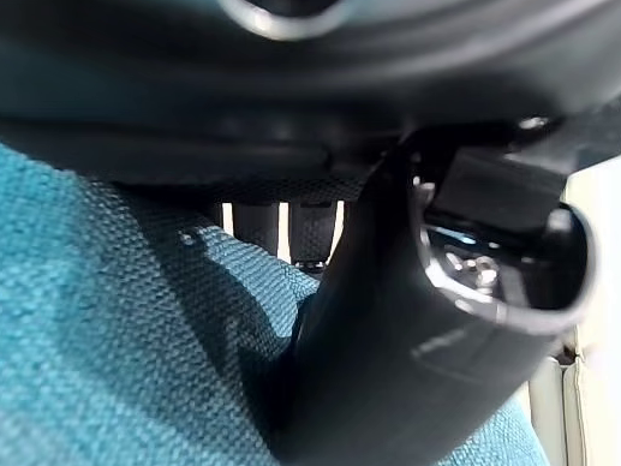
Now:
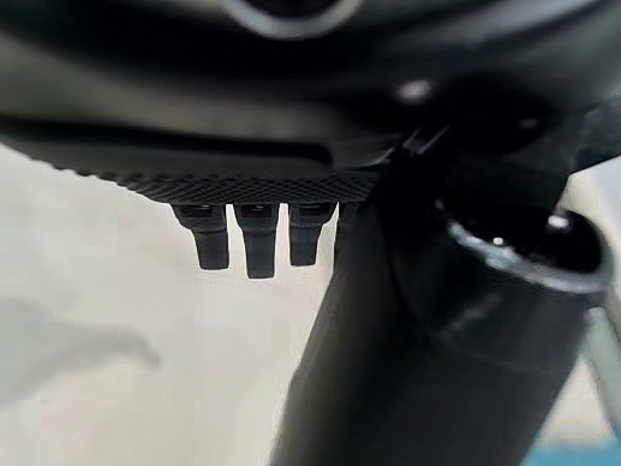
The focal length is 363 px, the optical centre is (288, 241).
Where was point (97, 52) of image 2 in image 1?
on the gripper
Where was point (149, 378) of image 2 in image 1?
hidden
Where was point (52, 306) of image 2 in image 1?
hidden
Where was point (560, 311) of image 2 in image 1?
on the gripper
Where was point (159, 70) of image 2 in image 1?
on the gripper
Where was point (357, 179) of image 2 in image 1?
on the gripper
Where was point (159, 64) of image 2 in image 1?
on the gripper
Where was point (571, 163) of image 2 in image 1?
on the gripper
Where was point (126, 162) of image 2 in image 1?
on the gripper
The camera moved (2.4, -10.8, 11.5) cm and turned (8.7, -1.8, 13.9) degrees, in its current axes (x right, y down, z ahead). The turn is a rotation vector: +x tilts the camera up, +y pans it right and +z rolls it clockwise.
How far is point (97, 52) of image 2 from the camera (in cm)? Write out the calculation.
In image 1: it moves with the camera, so can't triangulate
Depth ~ 5.2 cm
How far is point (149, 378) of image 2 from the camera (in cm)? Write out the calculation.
In image 1: hidden, so can't triangulate
Depth ~ 29.9 cm
